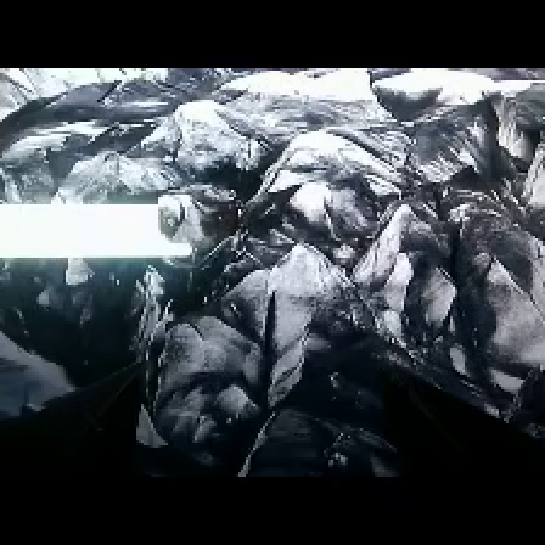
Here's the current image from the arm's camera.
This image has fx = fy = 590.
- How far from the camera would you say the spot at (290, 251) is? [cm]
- It's about 33.7cm away.
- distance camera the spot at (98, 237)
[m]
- Its depth is about 0.331m.
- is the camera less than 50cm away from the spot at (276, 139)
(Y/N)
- Y.
